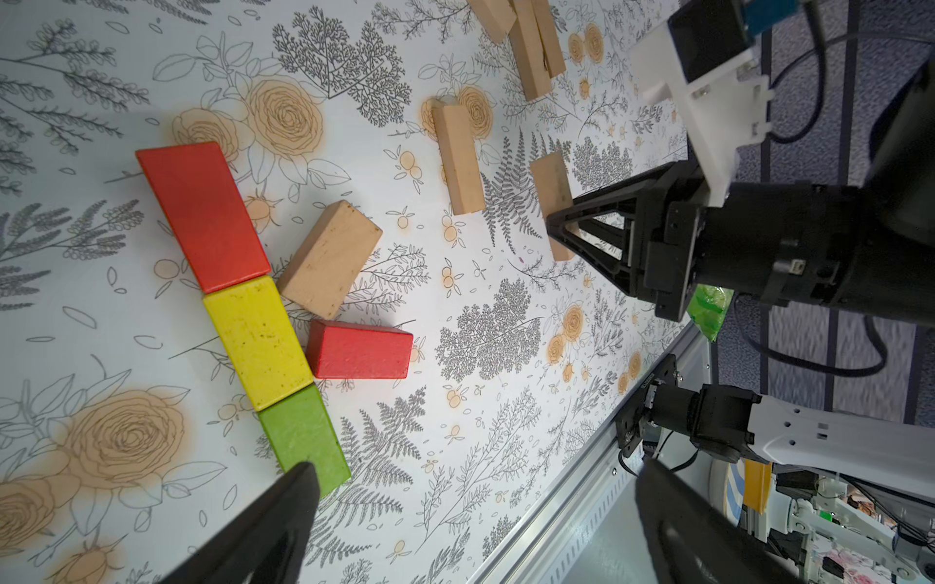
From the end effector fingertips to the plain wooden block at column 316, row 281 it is 5 in.
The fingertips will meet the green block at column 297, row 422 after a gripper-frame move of 4 in left, 2 in down and 3 in forward.
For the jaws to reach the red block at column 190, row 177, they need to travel 5 in left, 3 in up and 3 in forward.
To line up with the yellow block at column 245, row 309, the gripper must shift left.
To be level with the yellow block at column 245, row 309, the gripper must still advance 3 in.
